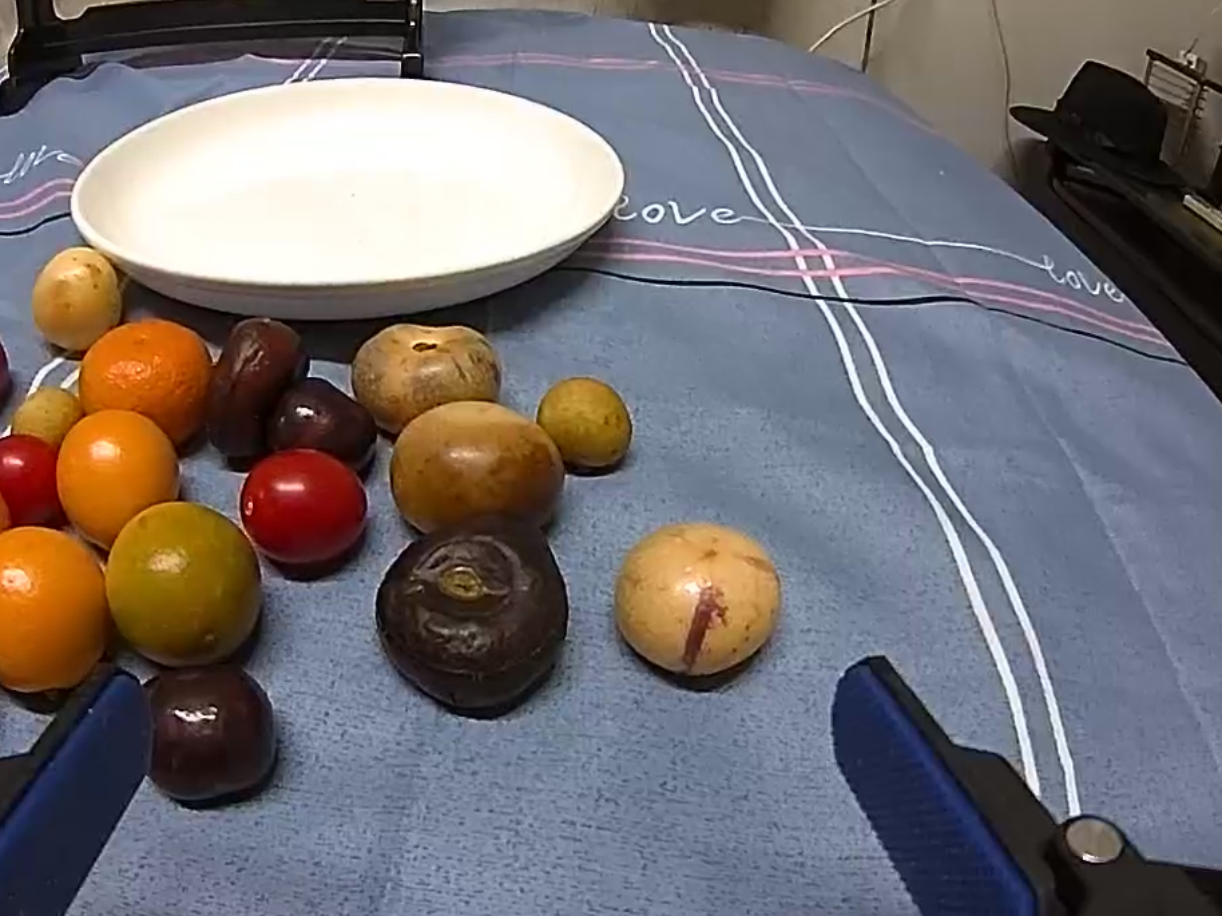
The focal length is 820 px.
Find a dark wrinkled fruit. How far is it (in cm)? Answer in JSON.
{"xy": [472, 609], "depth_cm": 17.9}
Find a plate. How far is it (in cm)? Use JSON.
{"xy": [316, 198], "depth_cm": 38.7}
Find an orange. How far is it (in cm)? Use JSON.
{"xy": [34, 590], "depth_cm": 16.0}
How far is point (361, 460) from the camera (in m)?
0.234
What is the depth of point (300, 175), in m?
0.406
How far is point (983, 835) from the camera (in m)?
0.065
